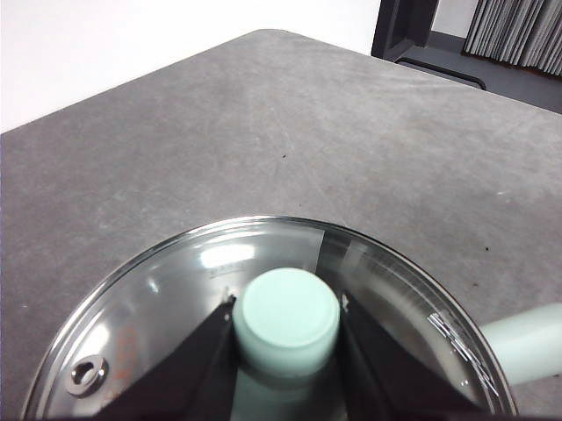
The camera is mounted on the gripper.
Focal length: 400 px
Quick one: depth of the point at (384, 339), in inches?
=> 3.6 inches.
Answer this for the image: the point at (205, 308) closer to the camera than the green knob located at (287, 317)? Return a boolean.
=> False
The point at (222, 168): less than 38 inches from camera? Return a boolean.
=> True
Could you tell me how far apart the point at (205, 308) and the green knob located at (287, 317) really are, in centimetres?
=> Straight line: 7.1 centimetres.
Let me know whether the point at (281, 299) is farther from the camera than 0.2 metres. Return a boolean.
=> False
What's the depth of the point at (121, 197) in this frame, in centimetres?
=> Looks like 40.7 centimetres.
